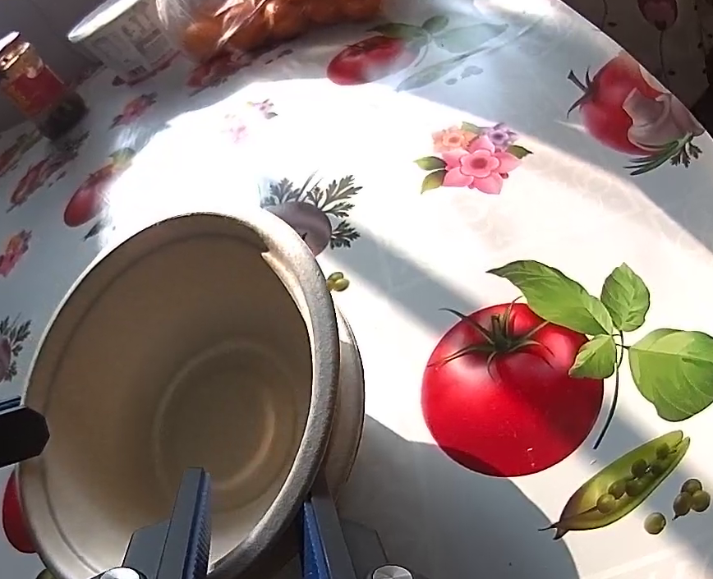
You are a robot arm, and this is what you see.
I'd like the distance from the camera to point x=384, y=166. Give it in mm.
266 mm
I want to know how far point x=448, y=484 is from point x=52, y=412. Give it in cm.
14.8 cm
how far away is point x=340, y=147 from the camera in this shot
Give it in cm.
28.9 cm
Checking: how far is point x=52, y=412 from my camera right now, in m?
0.159 m
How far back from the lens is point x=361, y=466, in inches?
7.0 in
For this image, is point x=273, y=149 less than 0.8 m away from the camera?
yes
